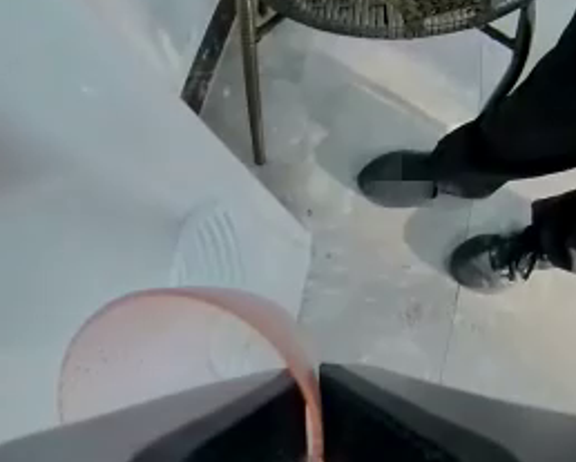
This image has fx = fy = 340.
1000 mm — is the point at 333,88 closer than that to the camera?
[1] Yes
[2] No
[1] Yes

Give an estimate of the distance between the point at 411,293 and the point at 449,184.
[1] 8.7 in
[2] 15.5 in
[1] 8.7 in

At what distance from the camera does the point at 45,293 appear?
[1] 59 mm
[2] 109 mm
[2] 109 mm

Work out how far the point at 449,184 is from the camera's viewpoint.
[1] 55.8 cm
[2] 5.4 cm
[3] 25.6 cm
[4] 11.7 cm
[1] 55.8 cm

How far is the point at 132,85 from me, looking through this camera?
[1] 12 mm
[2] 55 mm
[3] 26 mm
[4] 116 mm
[4] 116 mm

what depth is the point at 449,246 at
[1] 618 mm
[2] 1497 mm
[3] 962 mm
[1] 618 mm

